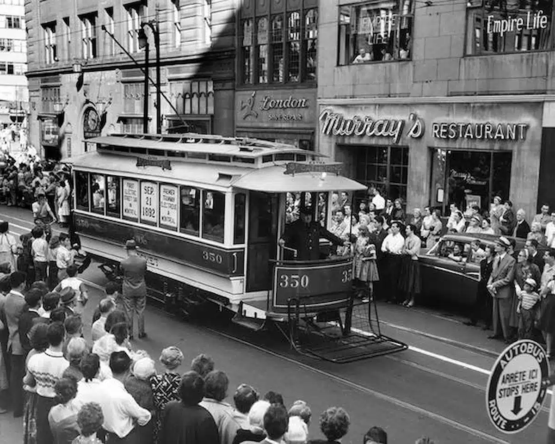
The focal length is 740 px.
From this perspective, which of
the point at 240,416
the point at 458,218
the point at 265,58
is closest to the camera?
the point at 240,416

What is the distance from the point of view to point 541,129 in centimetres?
1998

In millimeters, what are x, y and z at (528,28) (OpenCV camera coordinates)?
(6905, -5317, 20406)

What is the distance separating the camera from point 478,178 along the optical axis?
72.5 ft

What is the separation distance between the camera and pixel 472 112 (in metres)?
21.7

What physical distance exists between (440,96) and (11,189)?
64.8 feet

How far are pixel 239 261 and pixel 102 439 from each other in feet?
20.1

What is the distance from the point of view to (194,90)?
1312 inches

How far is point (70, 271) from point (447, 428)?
5.61 metres

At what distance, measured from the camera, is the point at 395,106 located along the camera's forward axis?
2405 centimetres

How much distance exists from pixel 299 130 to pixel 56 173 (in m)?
9.82

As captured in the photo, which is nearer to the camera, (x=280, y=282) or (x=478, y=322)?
(x=280, y=282)

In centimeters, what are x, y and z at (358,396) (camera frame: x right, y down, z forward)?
(109, 236, 1005)

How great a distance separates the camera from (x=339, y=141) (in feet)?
86.5

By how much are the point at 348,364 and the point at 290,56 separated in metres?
19.1

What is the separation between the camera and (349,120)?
1008 inches

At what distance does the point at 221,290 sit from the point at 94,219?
4.89m

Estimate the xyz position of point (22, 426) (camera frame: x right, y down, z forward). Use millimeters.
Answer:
(-2996, 2403, 8742)

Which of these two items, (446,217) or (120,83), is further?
(120,83)

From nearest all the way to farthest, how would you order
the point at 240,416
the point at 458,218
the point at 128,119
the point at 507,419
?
the point at 507,419, the point at 240,416, the point at 458,218, the point at 128,119

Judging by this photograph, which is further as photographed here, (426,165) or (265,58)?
(265,58)

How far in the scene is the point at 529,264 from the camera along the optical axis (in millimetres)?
12383

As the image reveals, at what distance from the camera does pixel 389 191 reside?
2502 cm
